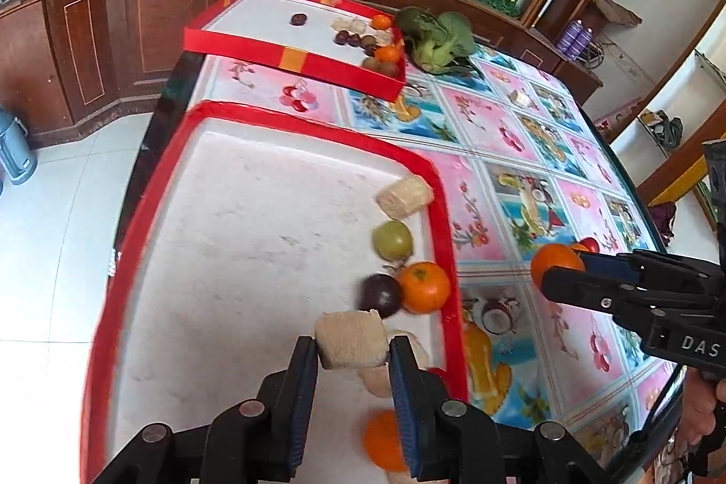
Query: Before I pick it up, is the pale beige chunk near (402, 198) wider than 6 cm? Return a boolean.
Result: false
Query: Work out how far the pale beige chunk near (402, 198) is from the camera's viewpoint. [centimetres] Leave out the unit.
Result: 24.1
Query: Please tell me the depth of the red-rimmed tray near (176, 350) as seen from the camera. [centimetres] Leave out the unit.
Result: 15.9
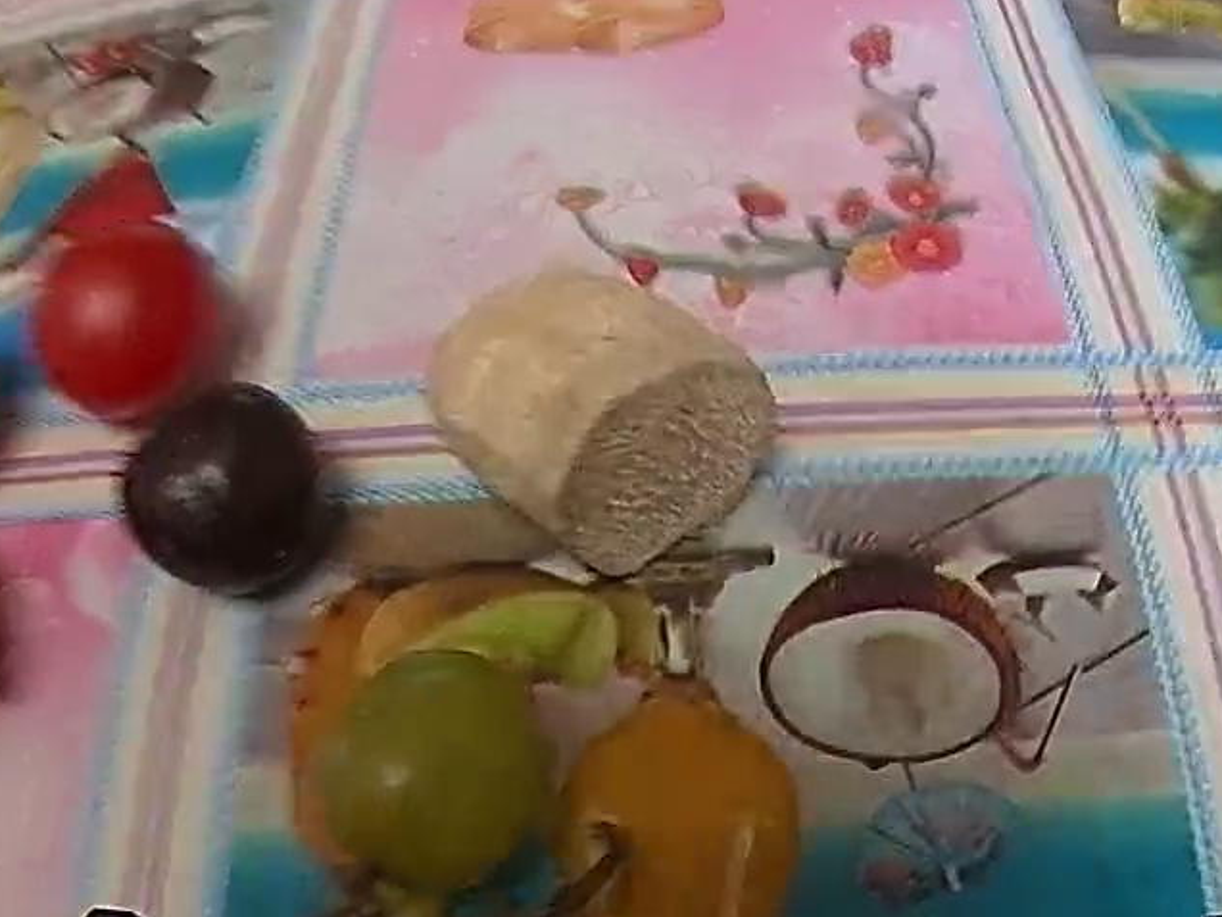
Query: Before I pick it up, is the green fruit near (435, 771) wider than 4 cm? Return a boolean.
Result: false
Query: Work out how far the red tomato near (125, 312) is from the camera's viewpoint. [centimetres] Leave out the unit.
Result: 16.2
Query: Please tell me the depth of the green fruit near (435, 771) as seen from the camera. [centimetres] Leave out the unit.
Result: 12.5
